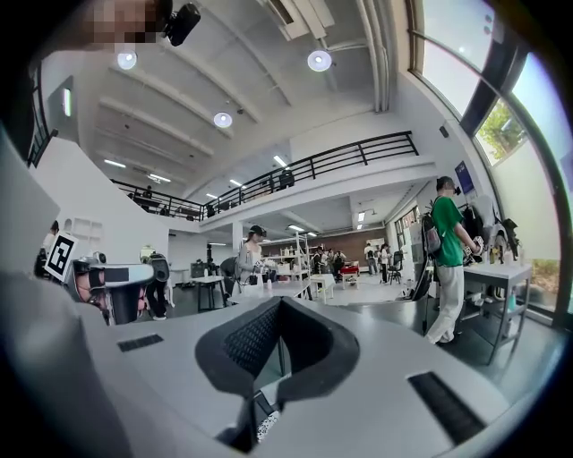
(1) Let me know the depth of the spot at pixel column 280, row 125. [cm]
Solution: 394.5 cm
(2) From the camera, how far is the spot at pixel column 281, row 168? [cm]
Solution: 374.3 cm
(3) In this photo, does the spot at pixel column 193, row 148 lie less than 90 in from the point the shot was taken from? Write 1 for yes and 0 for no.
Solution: 0
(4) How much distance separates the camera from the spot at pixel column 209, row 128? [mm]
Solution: 4347 mm
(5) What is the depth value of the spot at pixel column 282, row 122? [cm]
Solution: 390.4 cm
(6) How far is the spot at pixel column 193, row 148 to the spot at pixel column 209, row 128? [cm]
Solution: 140.4 cm
